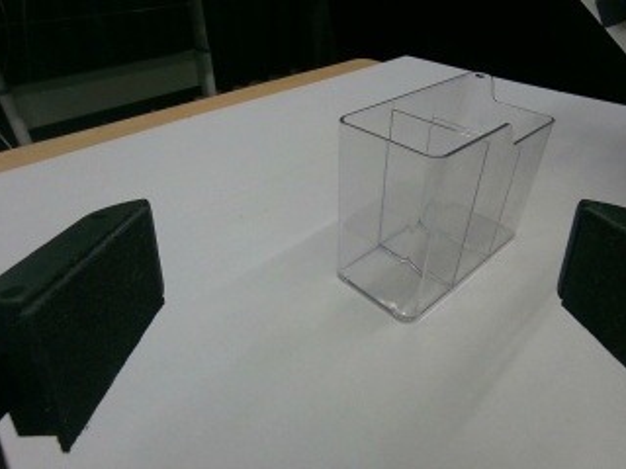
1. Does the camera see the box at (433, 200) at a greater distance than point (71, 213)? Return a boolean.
False
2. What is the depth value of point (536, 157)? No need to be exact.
250mm
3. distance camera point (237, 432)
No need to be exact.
189mm
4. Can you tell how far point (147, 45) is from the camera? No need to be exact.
1785mm
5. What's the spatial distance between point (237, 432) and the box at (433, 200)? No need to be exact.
135mm
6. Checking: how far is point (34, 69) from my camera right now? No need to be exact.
1587mm
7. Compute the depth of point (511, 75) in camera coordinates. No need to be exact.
708mm
